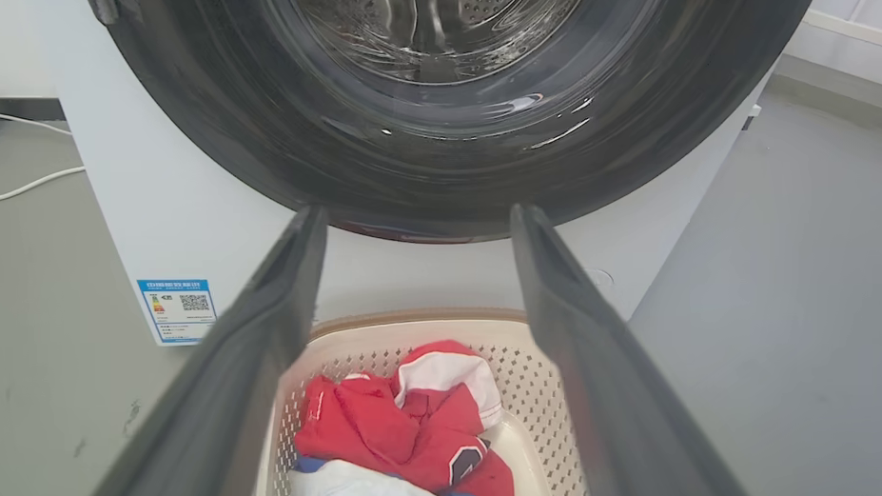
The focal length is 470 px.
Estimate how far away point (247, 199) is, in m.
0.427
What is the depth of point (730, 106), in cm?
37.8
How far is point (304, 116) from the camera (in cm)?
36.5
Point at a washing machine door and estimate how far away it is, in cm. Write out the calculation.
Location: (215, 98)
Edges: (121, 51), (781, 51)
Apparent span = 781 - 121 = 660 px
Physical span ≈ 47.4 cm
Depth = focal length × physical span / apparent span = 470 × 47.4 / 660 = 33.8 cm
